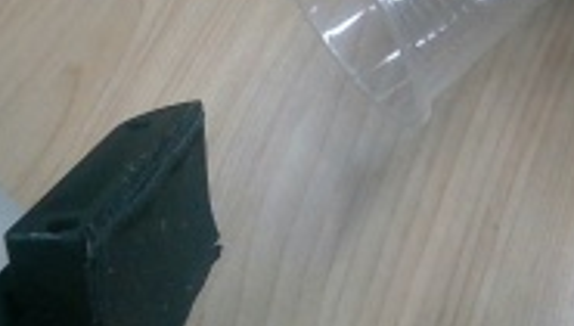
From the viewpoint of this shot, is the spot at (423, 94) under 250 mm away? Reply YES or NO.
YES
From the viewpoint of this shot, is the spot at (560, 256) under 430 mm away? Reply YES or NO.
YES
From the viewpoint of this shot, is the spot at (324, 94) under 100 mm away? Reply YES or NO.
NO
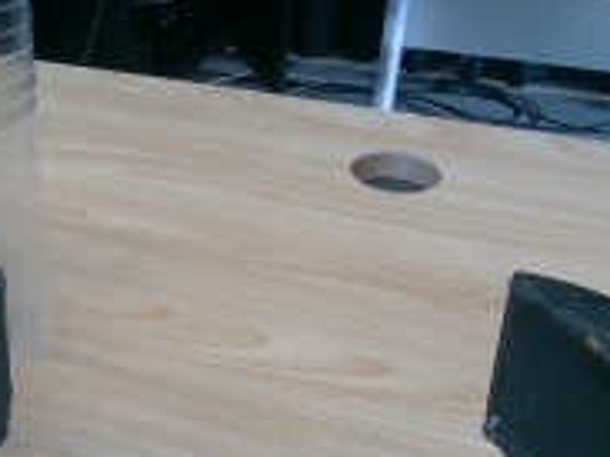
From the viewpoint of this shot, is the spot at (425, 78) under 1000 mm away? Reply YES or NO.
NO
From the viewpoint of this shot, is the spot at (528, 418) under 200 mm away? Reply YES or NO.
YES
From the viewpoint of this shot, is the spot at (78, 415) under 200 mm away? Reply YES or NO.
NO
